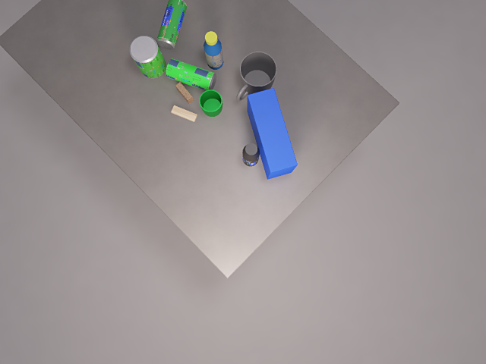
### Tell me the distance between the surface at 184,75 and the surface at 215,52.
10.8 cm

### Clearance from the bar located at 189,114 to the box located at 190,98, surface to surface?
2.0 cm

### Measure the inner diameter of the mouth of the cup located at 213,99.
5.6 cm

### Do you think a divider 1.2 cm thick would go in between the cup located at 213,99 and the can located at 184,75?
No

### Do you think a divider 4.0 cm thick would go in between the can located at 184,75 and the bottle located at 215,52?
No

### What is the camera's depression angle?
83 degrees

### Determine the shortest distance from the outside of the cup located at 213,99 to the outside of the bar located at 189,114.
1.9 cm

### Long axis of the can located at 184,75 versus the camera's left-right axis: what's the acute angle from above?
20 degrees

